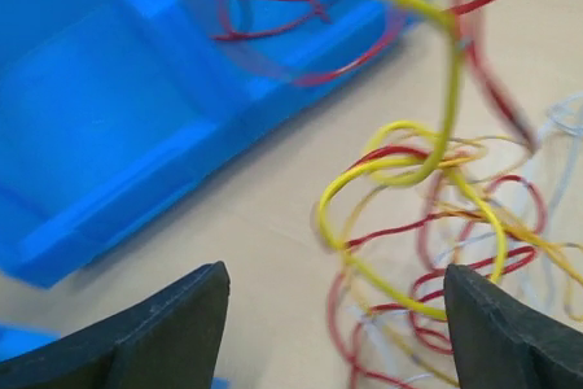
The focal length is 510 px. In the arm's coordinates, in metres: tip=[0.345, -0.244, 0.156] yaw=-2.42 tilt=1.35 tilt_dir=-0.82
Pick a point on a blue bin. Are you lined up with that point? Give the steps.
Blue bin: at (90, 101)
Where the gripper would land, going straight down: (388, 363)
Offset right in the image ≈ -0.217 m
Offset up in the image ≈ 0.199 m
Image right, in the arm's axes = (cos(yaw), sin(yaw)) = (cos(-2.42), sin(-2.42)) = (-0.751, -0.661)
Image up, in the arm's axes = (-sin(yaw), cos(yaw)) = (0.661, -0.751)
Move = offset right * image right + offset up * image up = -0.217 * (-0.751, -0.661) + 0.199 * (0.661, -0.751) = (0.295, -0.006) m
New position = tip + move = (0.345, -0.244) + (0.295, -0.006) = (0.640, -0.250) m
Distance to move = sqrt(0.295^2 + (-0.006)^2) = 0.295 m
Lined up (within 0.02 m)? 0.295 >= 0.02, so no
